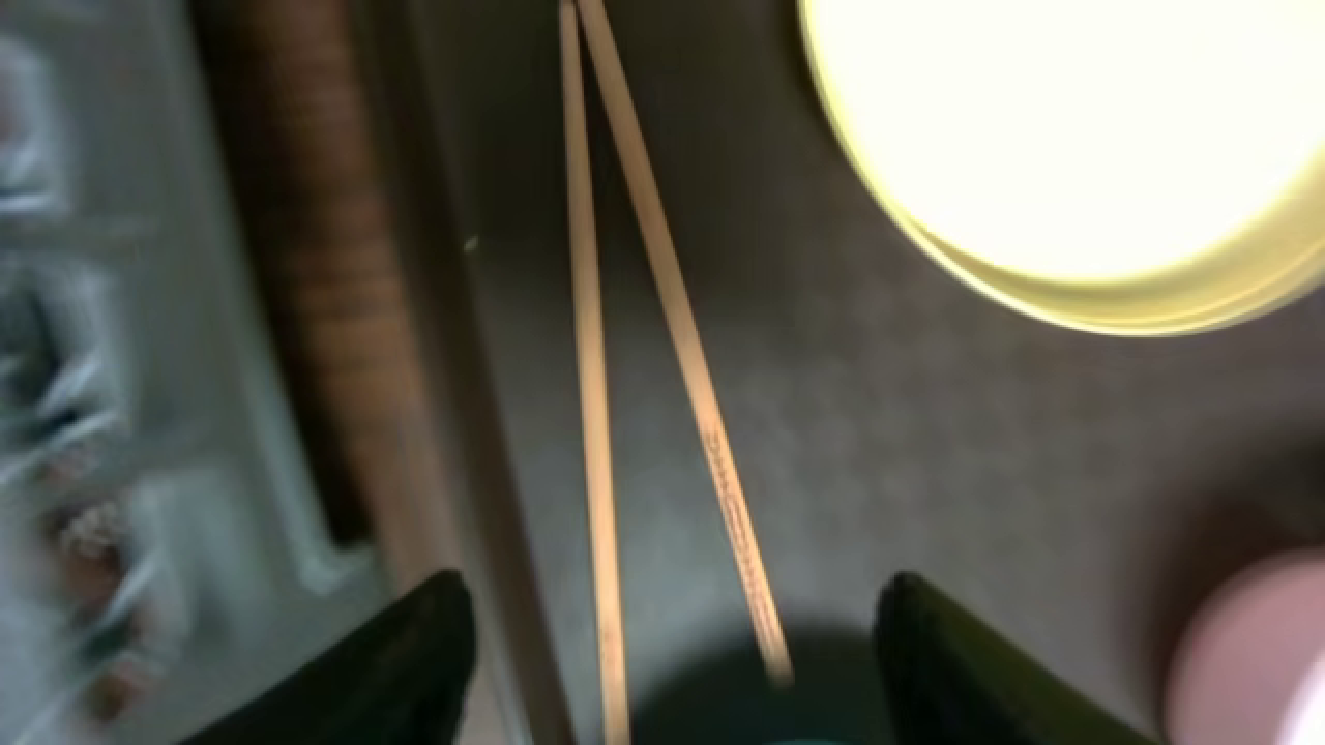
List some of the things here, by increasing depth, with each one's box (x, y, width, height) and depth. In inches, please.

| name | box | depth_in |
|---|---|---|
| wooden chopstick | [559, 0, 70, 745] | 7.1 |
| wooden chopstick | [578, 0, 215, 685] | 7.1 |
| pink object | [1166, 550, 159, 195] | 7.2 |
| yellow bowl | [799, 0, 526, 335] | 7.4 |

